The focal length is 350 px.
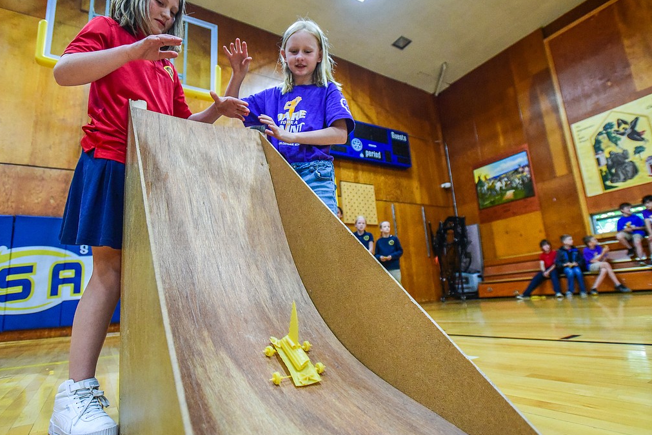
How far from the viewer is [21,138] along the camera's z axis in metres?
3.16

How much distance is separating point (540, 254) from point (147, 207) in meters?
5.33

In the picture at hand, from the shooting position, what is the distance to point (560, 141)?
15.6 feet

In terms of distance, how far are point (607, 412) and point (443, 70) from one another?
6.17 metres

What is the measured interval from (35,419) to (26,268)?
2.81m

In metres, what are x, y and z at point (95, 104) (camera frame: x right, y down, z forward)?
(-0.55, -0.27, 0.83)

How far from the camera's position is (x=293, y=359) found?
0.54m

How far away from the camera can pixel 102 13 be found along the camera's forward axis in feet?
9.16

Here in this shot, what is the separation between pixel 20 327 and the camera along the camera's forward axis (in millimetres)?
2879

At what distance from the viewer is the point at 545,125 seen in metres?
4.93

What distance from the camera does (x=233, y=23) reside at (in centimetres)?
451

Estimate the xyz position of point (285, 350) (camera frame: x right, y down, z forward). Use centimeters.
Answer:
(-6, 21, 55)

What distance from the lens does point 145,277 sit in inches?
18.3

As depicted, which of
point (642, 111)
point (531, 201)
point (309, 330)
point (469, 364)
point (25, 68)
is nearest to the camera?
point (469, 364)

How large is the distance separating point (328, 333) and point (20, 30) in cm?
441

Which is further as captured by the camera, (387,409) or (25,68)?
(25,68)

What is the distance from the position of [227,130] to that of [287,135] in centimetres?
16

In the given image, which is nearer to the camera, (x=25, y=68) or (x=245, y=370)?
(x=245, y=370)

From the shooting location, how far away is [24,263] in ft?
9.77

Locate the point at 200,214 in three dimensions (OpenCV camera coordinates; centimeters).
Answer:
(-26, -1, 72)

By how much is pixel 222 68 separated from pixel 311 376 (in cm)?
434

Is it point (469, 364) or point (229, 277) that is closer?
point (469, 364)

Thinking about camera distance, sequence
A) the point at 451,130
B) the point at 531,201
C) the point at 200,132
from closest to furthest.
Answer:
the point at 200,132
the point at 531,201
the point at 451,130
